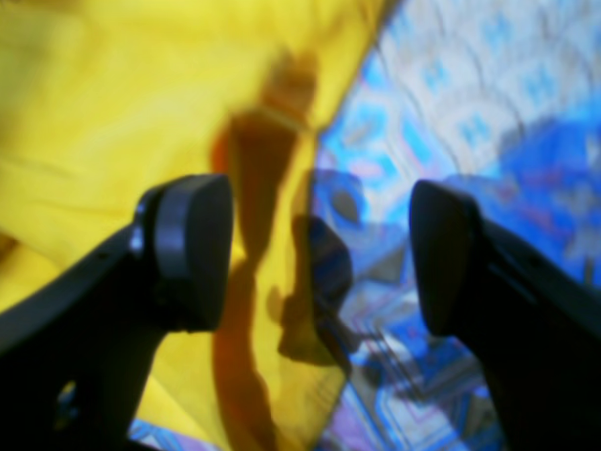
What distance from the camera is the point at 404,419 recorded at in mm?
158

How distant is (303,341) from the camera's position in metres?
0.169

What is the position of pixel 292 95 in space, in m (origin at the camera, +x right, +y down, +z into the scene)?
(-0.003, -0.057, 0.162)

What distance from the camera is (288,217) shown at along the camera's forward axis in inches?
6.57

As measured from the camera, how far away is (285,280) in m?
0.169

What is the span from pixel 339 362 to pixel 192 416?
7.6 cm

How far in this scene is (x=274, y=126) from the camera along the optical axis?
0.538 feet

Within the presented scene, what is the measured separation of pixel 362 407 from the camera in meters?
0.163

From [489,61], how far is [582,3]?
0.039m

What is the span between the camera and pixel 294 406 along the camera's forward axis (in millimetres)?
170

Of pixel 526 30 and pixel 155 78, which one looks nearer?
pixel 526 30

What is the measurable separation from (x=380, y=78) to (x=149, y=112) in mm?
110

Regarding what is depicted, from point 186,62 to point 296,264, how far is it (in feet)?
0.356

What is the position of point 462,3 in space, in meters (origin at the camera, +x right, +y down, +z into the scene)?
(0.066, -0.090, 0.146)

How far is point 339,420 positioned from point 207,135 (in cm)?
14.3

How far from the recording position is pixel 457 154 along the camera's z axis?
5.87 inches

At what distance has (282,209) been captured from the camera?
16.7cm

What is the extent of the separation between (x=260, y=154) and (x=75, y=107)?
10.3 cm

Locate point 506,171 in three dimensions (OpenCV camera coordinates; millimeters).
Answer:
(83, -22, 145)
